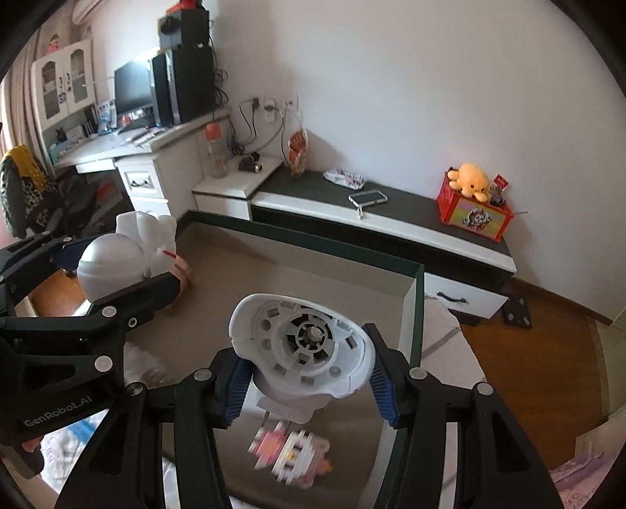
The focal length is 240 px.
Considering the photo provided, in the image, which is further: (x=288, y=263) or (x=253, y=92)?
(x=253, y=92)

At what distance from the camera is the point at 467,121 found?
721mm

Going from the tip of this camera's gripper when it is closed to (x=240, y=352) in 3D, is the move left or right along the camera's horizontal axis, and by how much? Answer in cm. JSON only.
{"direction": "left", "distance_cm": 2.7}

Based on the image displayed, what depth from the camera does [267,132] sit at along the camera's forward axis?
104.6 centimetres

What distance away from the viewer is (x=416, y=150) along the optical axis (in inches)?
35.90

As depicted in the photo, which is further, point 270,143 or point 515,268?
point 270,143

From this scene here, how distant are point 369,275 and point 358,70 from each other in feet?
3.19

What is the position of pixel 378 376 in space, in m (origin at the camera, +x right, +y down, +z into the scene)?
(0.027, 0.042, 0.084)

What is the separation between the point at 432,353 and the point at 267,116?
1.17 meters

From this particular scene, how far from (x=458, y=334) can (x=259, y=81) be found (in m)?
1.22

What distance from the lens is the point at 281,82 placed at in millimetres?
855

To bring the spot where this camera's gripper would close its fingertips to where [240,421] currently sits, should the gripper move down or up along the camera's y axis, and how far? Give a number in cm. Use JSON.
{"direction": "down", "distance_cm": 9.0}

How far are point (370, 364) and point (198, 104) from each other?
3.921 feet

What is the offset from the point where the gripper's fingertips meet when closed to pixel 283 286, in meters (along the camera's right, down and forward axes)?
(-0.027, -0.017, 0.133)

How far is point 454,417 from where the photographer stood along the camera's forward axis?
0.06 meters

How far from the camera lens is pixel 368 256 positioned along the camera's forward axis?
23.4 cm

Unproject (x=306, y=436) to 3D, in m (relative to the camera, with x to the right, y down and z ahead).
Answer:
(-0.001, 0.118, 0.140)

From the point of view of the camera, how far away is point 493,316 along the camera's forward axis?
1047mm

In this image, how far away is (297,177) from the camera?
1.08 metres

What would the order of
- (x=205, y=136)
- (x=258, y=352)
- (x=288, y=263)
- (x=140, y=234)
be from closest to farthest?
(x=258, y=352)
(x=140, y=234)
(x=288, y=263)
(x=205, y=136)

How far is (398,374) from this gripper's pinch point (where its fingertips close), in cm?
6.2

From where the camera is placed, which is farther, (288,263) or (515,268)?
(515,268)

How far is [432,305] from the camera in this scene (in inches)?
10.03

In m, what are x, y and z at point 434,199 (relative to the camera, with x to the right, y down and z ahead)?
(0.621, -0.341, 1.040)

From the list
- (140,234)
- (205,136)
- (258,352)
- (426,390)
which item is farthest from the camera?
(205,136)

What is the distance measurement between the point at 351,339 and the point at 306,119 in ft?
3.72

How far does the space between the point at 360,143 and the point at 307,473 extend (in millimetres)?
1141
